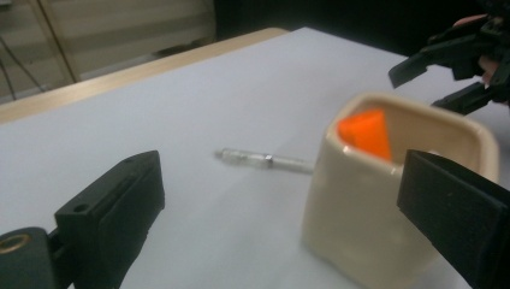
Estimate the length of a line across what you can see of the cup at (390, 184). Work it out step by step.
Actual size: about 12.7 cm
Edges: (334, 265), (444, 109)
Size in the image = sqrt((444 - 334)^2 + (265 - 109)^2) = 191 px
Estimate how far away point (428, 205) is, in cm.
7.9
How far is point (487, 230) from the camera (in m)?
0.06
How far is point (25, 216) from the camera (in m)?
0.22
